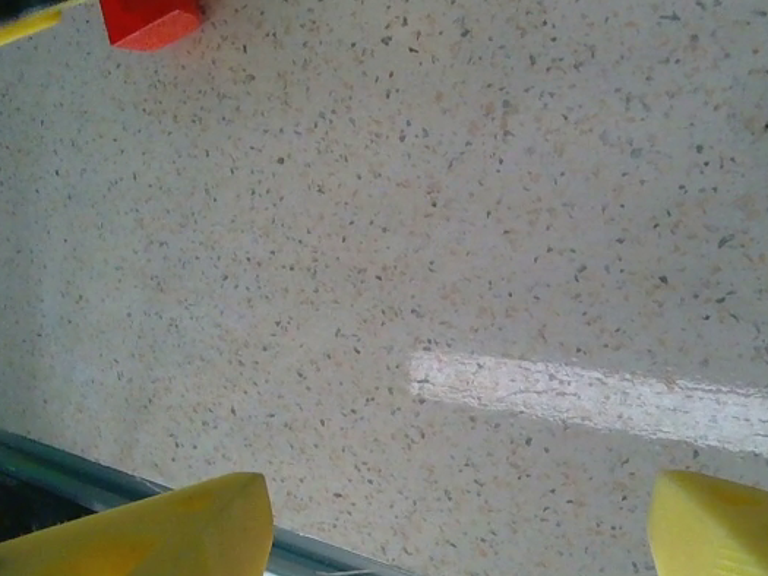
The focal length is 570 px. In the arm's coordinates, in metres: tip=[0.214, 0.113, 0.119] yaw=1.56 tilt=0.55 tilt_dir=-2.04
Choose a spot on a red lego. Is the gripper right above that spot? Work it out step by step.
Red lego: at (147, 16)
Where the gripper would land: (619, 323)
Gap right in the picture ≈ -0.187 m
Gap up in the picture ≈ 0.112 m
Picture right, in the arm's axes = (cos(yaw), sin(yaw)) = (cos(1.56), sin(1.56)) = (0.011, 1.000)
Picture up, in the arm's axes = (-sin(yaw), cos(yaw)) = (-1.000, 0.011)
Move = gap right · picture right + gap up · picture up = -0.187 · (0.011, 1.000) + 0.112 · (-1.000, 0.011) = (-0.114, -0.186) m
New position = tip + move = (0.214, 0.113) + (-0.114, -0.186) = (0.100, -0.073) m
Distance to move = √((-0.114)² + (-0.186)²) = 0.218 m
Lined up (within 0.02 m)? 0.218 ≥ 0.02, so no
